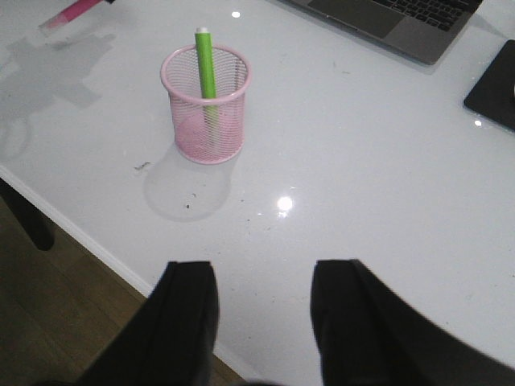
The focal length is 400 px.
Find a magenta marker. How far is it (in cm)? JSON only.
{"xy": [52, 26], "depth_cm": 53.7}
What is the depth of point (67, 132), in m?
0.467
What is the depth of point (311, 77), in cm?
55.2
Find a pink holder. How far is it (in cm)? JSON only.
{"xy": [208, 125], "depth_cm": 39.9}
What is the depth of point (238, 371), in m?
0.329
